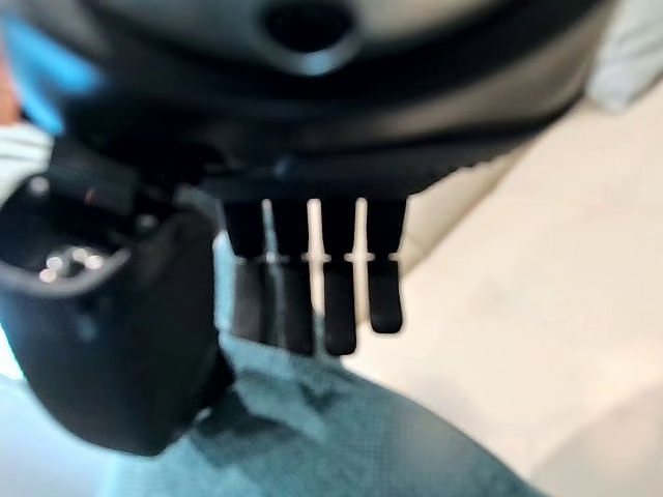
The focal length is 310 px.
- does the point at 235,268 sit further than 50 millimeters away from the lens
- yes
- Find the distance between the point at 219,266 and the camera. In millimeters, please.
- ~116 millimeters
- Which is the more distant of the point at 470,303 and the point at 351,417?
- the point at 470,303
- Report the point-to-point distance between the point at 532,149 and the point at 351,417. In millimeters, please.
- ~679 millimeters
